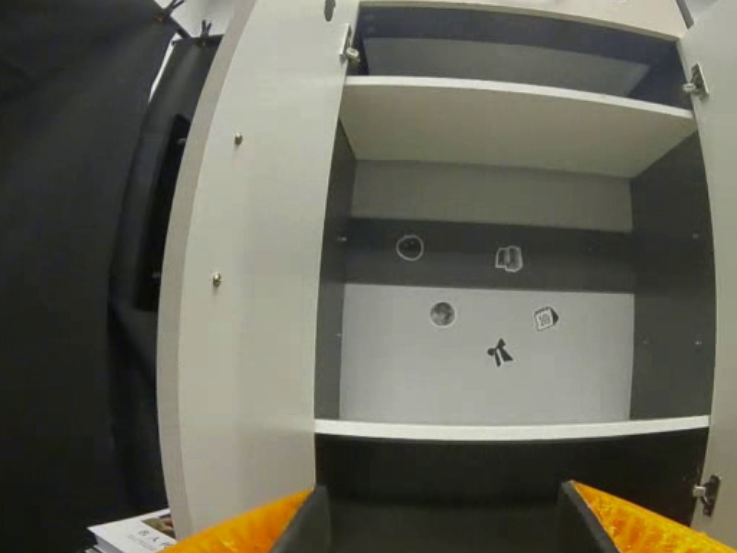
Q: Now determine: the spot at pixel (331, 304) or the spot at pixel (226, 464), which is farther from the camera?
A: spot at pixel (331, 304)
Q: Could you work out the distance between the shoe cabinet at (498, 258) and the spot at pixel (212, 414)? Measure in cm. No need to be exact. Number only.
A: 59
Q: Estimate, in the real 3D scene, the distance from the spot at pixel (136, 12) to the spot at pixel (331, 304). Measure in cm. No need to be exact. Number only.
A: 108
Q: Tell me whether the shoe cabinet at (498, 258) is closer to the camera than the spot at pixel (212, 414).
A: no
Q: I need the actual distance from the spot at pixel (226, 464) to the spot at pixel (415, 354), not the on-screen one. Measure in cm. No need to be exact. Number only.
A: 50
Q: How far is the spot at pixel (100, 509) from where the picture was taken? Measure in cm. No need to be exact. Number only.
A: 74
Q: The spot at pixel (277, 376) is how far from the camera? Measure in cm. No need to be exact. Number only.
A: 37
Q: i need the depth for the spot at pixel (415, 354)
Measure in cm. No need to be exact. Number only.
A: 73
